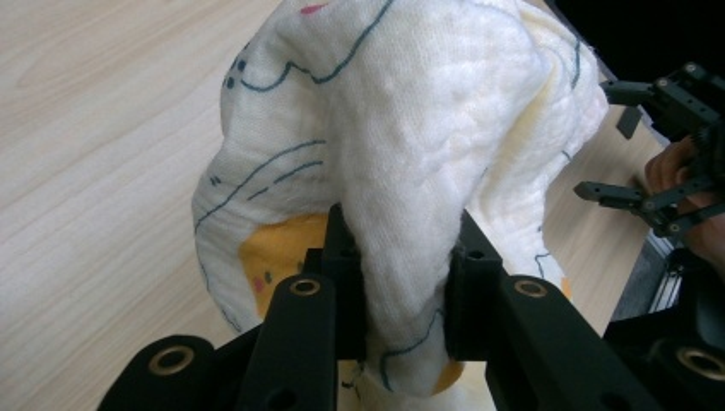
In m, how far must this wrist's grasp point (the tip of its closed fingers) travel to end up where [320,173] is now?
0.031

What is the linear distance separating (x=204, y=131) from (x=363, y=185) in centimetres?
18.8

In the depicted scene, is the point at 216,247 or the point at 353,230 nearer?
the point at 353,230

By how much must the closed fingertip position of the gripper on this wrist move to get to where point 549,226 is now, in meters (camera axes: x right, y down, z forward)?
(0.152, 0.011, 0.207)

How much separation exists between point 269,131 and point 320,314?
0.051 metres

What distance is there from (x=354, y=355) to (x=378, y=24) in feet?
0.231

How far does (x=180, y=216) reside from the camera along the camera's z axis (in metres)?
0.218

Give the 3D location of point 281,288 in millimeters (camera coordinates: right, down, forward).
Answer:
(-16, 16, 71)

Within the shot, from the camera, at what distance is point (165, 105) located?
0.227 metres

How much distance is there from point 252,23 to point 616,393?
28.1cm

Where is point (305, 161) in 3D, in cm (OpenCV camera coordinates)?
(-1.5, -1.1, 9.5)

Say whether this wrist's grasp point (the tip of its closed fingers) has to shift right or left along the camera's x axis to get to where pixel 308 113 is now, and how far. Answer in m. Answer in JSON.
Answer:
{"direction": "left", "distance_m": 0.023}

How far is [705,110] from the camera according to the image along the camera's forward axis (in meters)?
0.270

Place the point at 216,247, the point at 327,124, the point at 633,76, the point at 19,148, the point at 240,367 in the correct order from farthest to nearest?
the point at 633,76 > the point at 19,148 > the point at 216,247 > the point at 327,124 > the point at 240,367

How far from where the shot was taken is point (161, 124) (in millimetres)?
224

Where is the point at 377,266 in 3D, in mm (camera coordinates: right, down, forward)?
(3, 13, 78)

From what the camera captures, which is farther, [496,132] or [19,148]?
[19,148]

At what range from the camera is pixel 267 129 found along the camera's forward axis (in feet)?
0.309

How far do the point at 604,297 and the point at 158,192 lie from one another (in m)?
0.366

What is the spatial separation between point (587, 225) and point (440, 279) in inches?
12.56

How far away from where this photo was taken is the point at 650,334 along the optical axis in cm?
41.8

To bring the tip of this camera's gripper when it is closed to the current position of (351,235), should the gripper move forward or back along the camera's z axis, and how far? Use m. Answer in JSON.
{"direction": "back", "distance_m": 0.028}

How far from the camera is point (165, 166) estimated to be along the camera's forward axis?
0.221m

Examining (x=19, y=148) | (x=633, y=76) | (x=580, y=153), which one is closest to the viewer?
(x=19, y=148)

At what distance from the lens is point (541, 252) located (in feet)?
0.370

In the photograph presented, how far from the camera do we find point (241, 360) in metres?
0.066

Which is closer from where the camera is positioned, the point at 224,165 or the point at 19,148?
the point at 224,165
